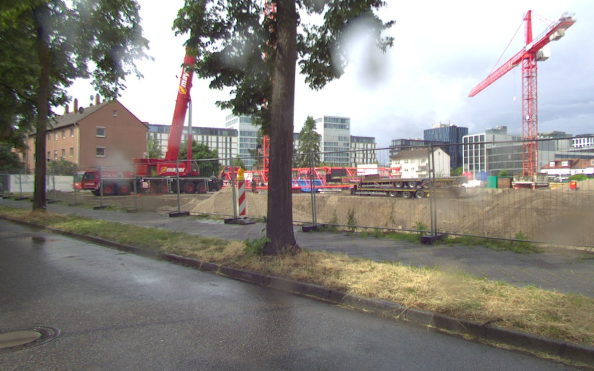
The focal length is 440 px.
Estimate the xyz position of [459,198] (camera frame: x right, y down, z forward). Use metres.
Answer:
(14.12, 1.15, 37.15)

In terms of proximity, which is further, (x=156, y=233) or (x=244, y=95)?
(x=156, y=233)

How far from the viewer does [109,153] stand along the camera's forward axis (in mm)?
64447

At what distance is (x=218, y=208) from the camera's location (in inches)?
1385

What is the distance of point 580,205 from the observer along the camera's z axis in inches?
1288

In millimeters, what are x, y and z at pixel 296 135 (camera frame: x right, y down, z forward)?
(6, -818, 7388)

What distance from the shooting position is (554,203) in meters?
28.1

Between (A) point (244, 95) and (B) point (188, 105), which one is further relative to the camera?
(B) point (188, 105)

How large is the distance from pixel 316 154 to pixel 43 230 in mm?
8921

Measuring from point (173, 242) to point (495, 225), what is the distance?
82.2 feet

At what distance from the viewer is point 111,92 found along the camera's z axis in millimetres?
19913

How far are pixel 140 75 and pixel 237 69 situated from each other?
38.5ft

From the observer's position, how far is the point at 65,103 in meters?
27.6

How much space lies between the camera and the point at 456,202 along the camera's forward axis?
33.9m

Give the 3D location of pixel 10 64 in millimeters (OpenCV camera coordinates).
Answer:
(-14764, -6130, 23722)

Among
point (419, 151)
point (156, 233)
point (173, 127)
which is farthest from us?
point (173, 127)

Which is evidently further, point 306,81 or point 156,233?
point 156,233

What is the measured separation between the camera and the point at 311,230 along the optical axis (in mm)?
11101

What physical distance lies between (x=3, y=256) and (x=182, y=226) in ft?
16.0

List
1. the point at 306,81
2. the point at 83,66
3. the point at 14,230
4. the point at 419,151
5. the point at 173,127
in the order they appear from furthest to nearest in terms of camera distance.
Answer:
the point at 173,127 > the point at 83,66 > the point at 14,230 > the point at 306,81 > the point at 419,151

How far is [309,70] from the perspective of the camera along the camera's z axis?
29.6 ft

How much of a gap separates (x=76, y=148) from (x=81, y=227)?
54.6 m

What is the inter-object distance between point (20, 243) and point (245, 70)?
6.94m
